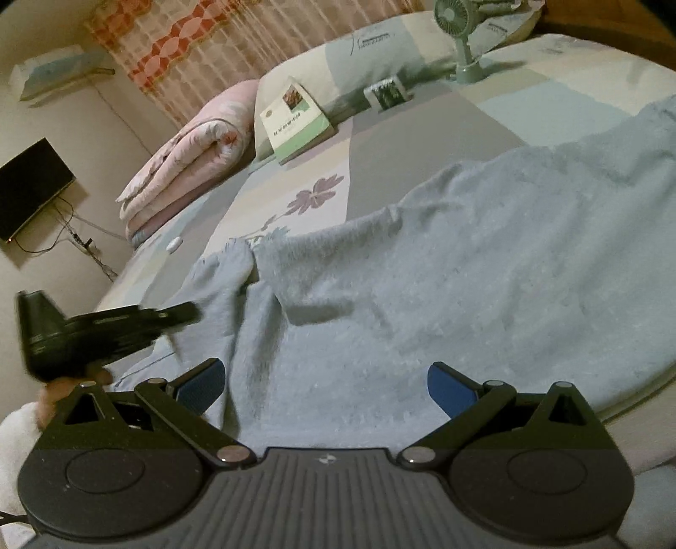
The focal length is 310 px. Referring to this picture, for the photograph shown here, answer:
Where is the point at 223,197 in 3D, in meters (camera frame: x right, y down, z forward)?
(-0.309, -0.272, 0.861)

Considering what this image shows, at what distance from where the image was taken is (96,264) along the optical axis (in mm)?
1592

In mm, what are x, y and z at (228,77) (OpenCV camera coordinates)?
(-788, -1679, 1969)

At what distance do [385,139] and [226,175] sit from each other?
763mm

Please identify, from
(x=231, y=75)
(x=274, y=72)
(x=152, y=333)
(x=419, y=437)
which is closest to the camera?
(x=419, y=437)

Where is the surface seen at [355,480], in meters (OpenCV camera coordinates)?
(0.005, 0.035, 0.050)

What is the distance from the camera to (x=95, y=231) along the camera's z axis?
162.7 centimetres

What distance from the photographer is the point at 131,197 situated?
118.2 cm

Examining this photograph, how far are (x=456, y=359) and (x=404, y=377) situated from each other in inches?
1.36

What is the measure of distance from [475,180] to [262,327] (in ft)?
0.83

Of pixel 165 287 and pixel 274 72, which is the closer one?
pixel 165 287

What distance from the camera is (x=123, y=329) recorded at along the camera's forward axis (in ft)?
0.77

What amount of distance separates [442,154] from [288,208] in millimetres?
266

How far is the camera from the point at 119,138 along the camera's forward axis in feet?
6.25

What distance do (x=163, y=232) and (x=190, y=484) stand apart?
1256 mm

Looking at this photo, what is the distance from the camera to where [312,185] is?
526mm

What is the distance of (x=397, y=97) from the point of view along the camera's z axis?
1.899 ft

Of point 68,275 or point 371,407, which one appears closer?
point 371,407

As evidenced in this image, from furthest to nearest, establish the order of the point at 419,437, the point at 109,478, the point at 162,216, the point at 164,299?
the point at 162,216 → the point at 164,299 → the point at 419,437 → the point at 109,478

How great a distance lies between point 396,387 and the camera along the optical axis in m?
0.19

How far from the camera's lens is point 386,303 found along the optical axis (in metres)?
0.24

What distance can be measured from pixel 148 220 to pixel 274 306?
4.193ft
